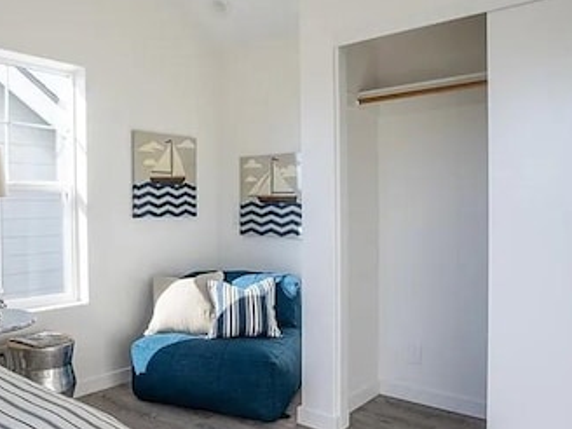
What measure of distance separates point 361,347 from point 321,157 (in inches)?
47.1

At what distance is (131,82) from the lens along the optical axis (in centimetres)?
355

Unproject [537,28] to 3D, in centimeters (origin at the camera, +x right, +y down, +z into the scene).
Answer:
(98, -74, 238)

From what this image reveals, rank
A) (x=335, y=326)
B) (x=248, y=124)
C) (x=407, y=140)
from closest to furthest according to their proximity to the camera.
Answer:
1. (x=335, y=326)
2. (x=407, y=140)
3. (x=248, y=124)

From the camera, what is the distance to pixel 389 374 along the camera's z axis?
353 cm

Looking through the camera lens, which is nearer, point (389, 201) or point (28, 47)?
point (28, 47)

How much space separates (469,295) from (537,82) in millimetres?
1308

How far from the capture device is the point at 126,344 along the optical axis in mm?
3527

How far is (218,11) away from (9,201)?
6.41ft

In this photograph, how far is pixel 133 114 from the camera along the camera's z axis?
356 centimetres

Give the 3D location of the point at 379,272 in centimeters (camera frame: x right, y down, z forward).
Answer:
(55, 36, 352)

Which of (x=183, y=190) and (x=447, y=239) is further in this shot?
(x=183, y=190)

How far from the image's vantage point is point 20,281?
10.1 ft

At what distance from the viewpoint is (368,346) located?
11.2 feet

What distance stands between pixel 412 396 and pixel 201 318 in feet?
4.41

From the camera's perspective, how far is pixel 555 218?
237 centimetres

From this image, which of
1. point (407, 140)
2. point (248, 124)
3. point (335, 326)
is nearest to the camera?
point (335, 326)

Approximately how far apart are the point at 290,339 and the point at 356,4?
6.09 feet

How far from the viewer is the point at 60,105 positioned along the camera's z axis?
3.29 meters

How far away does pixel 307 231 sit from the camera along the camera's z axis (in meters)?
2.95

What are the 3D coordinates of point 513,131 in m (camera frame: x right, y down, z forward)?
(0.92, -0.34, 2.45)

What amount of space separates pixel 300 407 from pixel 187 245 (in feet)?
4.99

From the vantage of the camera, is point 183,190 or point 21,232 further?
point 183,190
